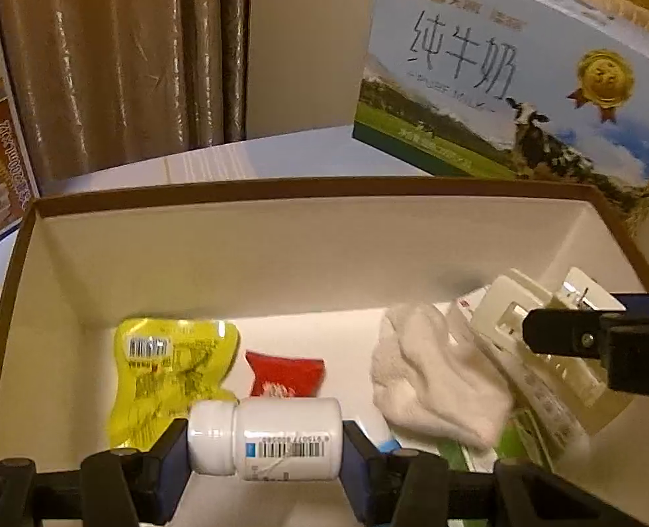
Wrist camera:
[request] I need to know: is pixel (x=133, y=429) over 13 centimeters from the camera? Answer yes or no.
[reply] yes
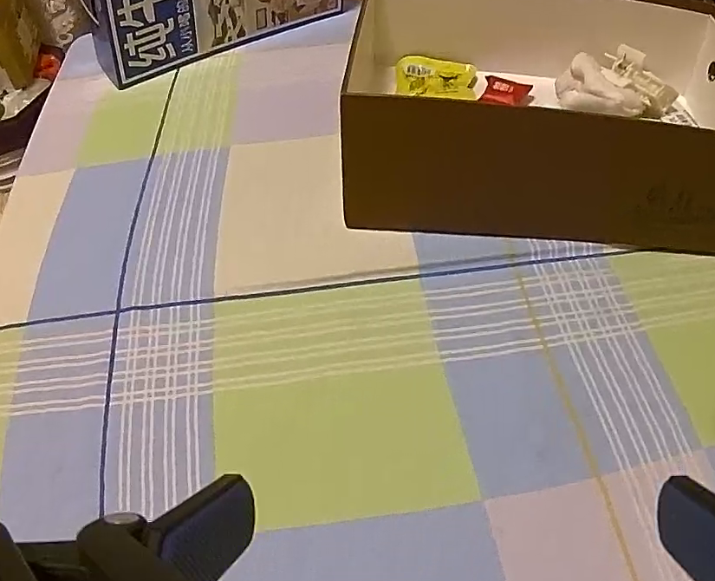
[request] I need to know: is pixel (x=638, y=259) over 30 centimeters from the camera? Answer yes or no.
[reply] yes
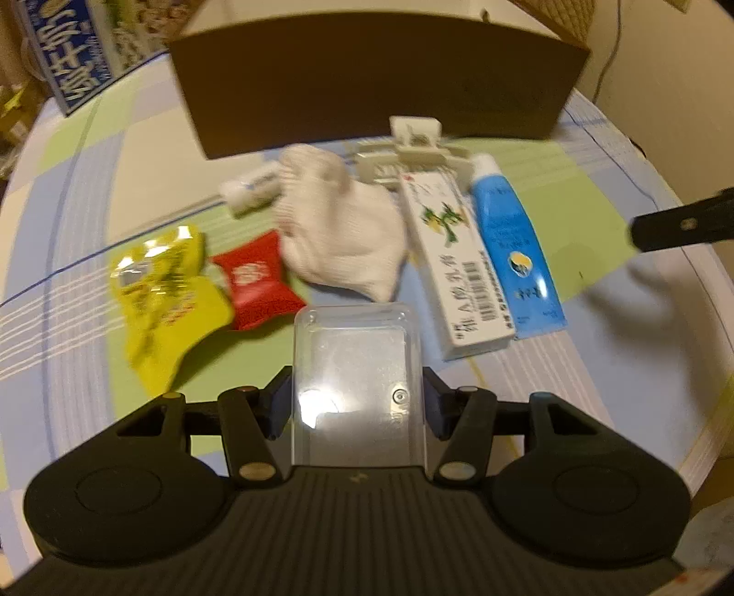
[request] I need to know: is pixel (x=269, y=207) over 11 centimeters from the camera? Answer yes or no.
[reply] yes
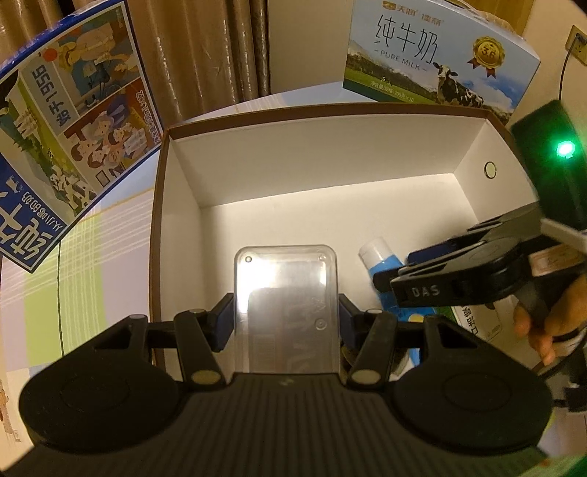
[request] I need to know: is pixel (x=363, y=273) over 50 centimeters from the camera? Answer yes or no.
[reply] no
